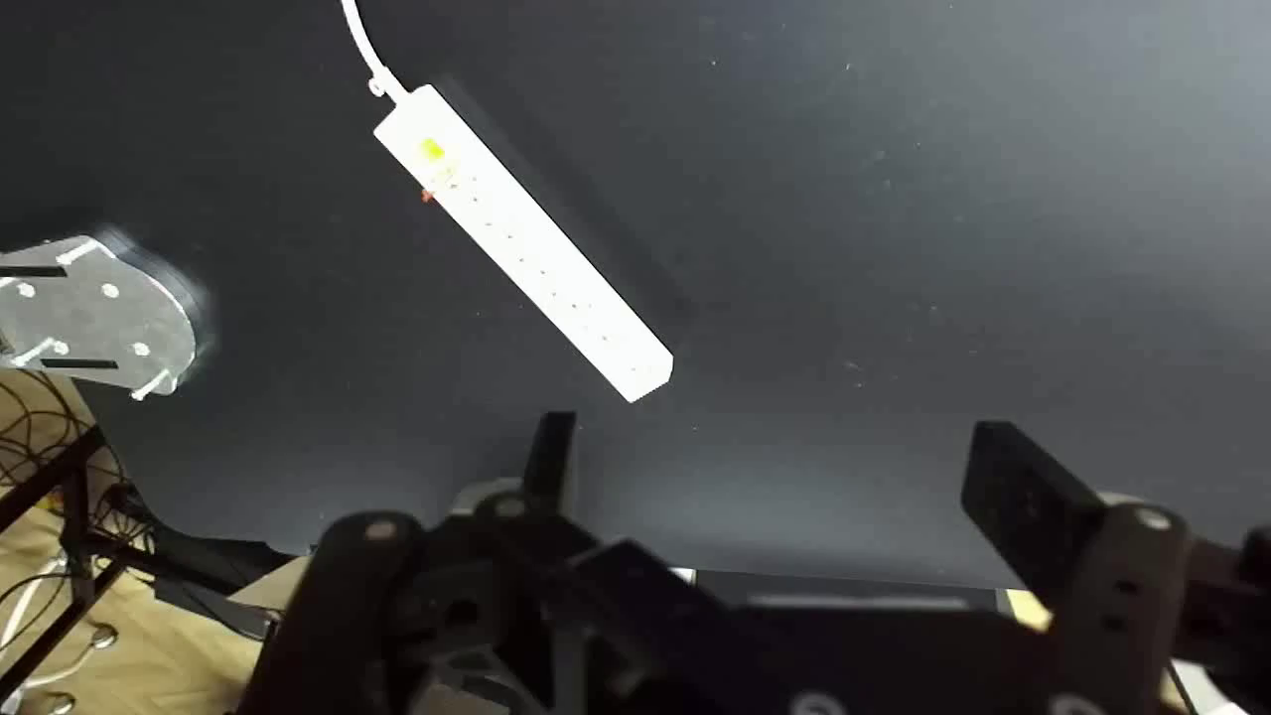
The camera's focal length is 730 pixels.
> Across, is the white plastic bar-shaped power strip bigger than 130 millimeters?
no
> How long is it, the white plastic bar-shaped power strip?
around 333 millimeters
